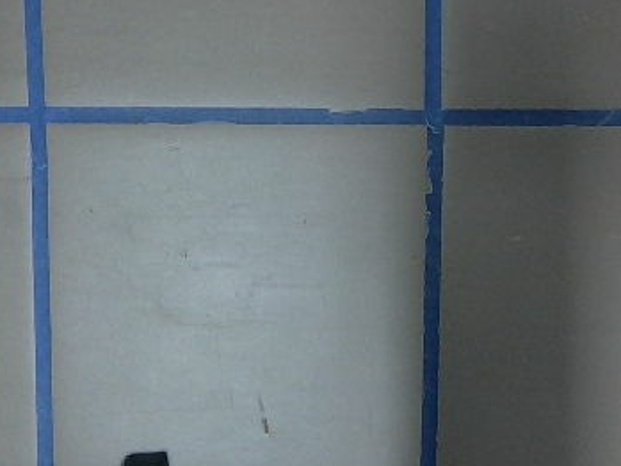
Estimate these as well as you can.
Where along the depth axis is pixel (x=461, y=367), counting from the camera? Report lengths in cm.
Its depth is about 51.9 centimeters.
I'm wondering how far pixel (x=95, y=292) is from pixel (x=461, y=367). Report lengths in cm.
Looks like 23.3 centimeters.
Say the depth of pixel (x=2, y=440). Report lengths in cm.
Around 54.4 centimeters.
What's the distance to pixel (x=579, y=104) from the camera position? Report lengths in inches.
That's 19.1 inches.
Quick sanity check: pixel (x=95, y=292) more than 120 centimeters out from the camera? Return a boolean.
False
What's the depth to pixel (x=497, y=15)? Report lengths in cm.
About 48.0 centimeters from the camera.
